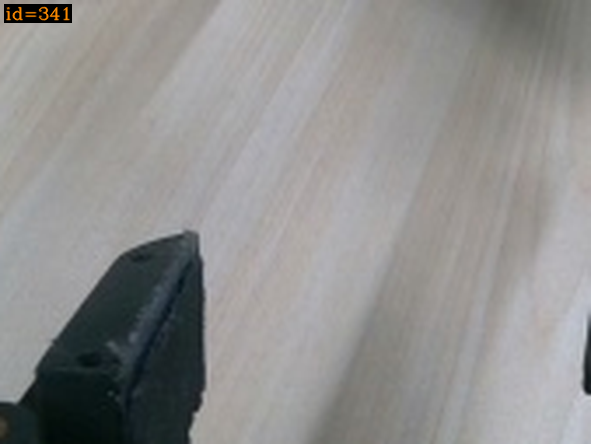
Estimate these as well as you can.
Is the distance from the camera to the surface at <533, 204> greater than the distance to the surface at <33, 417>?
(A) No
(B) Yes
B
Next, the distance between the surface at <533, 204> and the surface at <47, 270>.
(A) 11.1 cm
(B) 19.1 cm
A
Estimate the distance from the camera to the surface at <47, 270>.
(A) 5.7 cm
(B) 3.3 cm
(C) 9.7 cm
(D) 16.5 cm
D
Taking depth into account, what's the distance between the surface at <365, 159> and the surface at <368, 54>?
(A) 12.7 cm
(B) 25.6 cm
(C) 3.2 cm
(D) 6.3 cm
C
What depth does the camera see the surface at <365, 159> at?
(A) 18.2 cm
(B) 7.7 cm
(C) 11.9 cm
A
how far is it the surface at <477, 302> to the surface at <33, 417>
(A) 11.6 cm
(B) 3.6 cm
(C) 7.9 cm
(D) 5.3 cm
A
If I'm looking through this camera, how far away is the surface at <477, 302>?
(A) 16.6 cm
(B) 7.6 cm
A
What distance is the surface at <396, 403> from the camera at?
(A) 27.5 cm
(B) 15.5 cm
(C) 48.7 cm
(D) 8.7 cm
B
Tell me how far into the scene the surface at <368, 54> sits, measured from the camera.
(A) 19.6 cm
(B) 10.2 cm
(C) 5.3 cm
A
